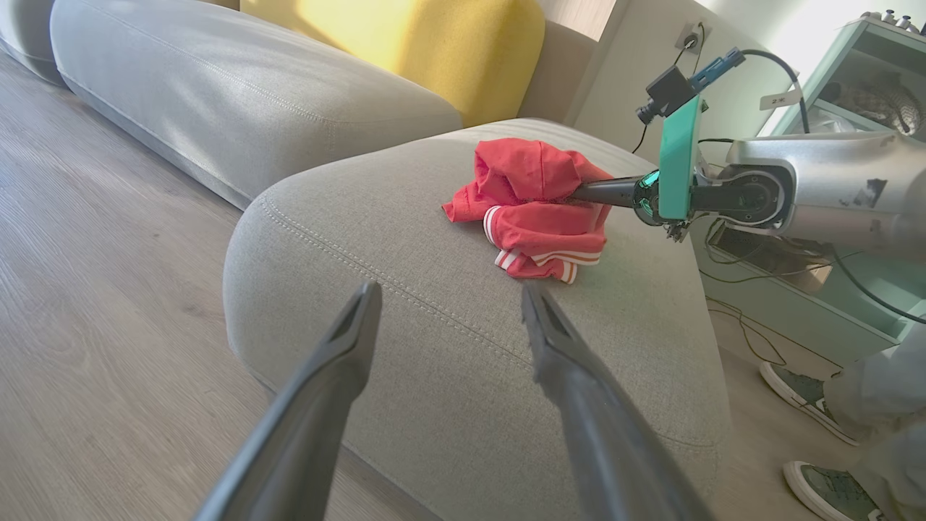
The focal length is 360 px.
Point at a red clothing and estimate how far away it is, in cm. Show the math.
Location: (545, 226)
Edge pixels: (475, 174), (603, 247)
Size in the image = sqrt((603 - 475)^2 + (247 - 174)^2) = 147 px
True size: about 14.4 cm
Distance = focal length * true size / size in the image = 360 * 14.4 / 147 = 35.3 cm
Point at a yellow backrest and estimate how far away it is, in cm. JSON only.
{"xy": [461, 45], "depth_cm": 97.3}
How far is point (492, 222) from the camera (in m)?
0.336
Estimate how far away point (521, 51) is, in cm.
101.1
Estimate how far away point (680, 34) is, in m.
1.174
